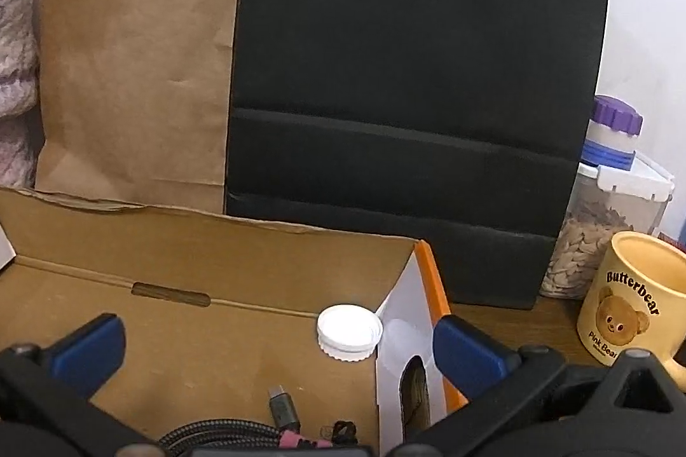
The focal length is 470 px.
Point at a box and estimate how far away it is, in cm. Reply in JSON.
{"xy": [184, 220], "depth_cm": 30.4}
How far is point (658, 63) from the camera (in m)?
0.346
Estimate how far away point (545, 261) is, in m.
0.326
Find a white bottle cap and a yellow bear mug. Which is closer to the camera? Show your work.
White bottle cap: pixel (349, 333), depth ≈ 28.8 cm
Yellow bear mug: pixel (642, 307), depth ≈ 24.9 cm
Comparison: 24.9 < 28.8
Answer: yellow bear mug
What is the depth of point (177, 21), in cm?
35.2
